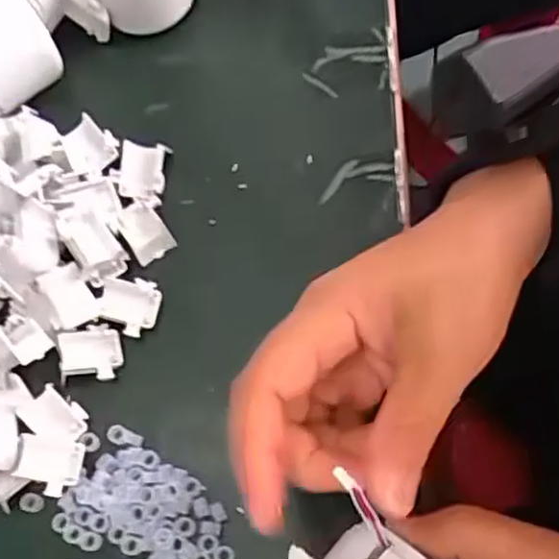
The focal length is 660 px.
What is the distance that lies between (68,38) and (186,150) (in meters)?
0.10

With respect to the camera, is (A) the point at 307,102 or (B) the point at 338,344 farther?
(A) the point at 307,102

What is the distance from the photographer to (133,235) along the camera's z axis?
1.197 ft

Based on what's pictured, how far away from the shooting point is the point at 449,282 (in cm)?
23.6

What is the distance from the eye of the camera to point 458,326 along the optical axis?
0.23 meters

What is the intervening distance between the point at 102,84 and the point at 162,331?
15.8 centimetres

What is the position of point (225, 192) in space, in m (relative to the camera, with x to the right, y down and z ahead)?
(-0.029, -0.042, 0.375)

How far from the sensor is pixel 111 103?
402 millimetres

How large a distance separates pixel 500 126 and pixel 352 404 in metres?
0.12

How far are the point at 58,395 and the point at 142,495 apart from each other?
0.07m

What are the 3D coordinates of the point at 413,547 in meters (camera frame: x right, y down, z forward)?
(0.048, 0.097, 0.223)

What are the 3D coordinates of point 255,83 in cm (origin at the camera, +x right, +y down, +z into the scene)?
(-1.3, -10.3, 40.1)

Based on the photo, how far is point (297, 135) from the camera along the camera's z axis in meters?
0.38

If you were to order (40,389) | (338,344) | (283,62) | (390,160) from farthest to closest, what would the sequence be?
1. (283,62)
2. (390,160)
3. (40,389)
4. (338,344)

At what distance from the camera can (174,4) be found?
0.42m

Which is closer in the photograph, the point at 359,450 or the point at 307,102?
the point at 359,450

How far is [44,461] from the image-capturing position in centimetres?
29.7

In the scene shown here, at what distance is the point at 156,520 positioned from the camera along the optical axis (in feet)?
0.95

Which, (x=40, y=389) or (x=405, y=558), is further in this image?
(x=40, y=389)

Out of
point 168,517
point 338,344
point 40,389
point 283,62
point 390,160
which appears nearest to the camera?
point 338,344

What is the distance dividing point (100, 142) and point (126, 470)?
0.19m

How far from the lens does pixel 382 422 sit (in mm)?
210

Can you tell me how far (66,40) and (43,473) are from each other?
0.26 metres
